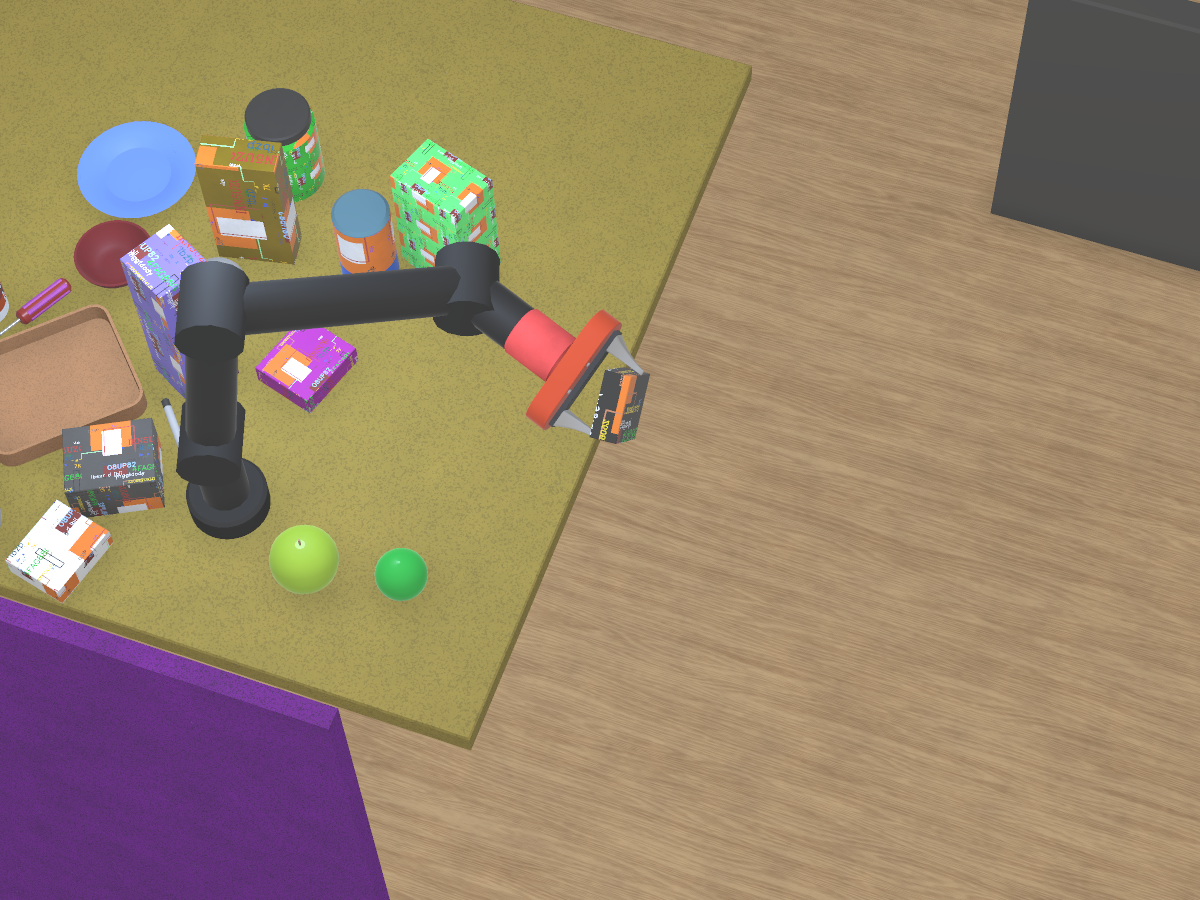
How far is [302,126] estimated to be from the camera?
298.7 cm

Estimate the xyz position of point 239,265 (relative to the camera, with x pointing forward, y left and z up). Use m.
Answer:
(3.044, 0.416, 0.213)

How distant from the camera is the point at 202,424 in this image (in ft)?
8.815

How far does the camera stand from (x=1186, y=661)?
11.918ft

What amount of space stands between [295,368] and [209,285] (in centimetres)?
42.3

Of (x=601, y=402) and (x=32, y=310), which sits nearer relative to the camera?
(x=601, y=402)

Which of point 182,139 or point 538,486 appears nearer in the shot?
point 538,486

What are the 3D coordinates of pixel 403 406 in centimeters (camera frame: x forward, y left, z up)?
(294.4, 22.0, 4.9)

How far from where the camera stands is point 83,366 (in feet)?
9.769

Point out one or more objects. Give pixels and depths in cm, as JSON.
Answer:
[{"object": "jar", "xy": [294, 135], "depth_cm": 298.2}, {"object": "plate", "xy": [136, 169], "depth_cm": 311.1}]

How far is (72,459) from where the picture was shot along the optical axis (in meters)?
2.851

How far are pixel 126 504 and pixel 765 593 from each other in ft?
3.697

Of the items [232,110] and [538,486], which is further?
[232,110]

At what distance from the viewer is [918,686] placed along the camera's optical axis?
3.624 metres

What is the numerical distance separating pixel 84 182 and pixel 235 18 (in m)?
0.298

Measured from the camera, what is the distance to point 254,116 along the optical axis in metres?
2.995

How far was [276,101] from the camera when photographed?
118.30 inches

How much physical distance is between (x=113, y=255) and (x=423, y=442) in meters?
0.446
